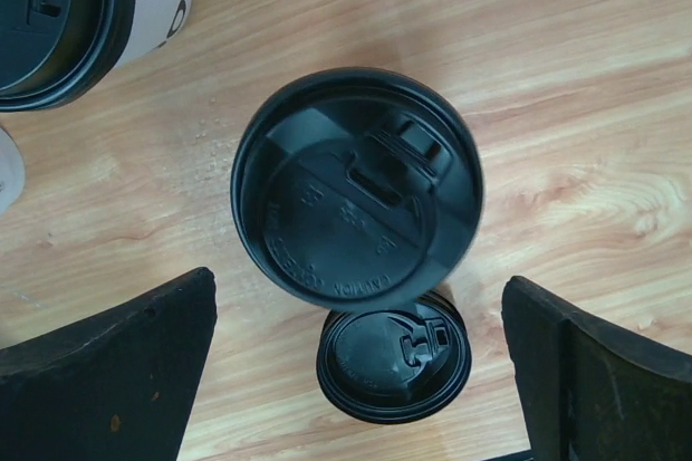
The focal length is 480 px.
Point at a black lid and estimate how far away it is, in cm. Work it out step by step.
Position in the image: (356, 183)
Edge pixels: (233, 201), (481, 176)
Size in pixels = √((481 − 233)² + (201 − 176)²) = 249 px
True size ≈ 8.5 cm
Depth = focal length × true size ÷ size in pixels = 480 × 8.5 ÷ 249 = 16.4 cm
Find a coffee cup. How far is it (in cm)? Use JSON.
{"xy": [28, 23], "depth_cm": 13.3}
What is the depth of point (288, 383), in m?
0.335
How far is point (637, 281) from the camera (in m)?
0.312
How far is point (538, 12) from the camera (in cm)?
24.8
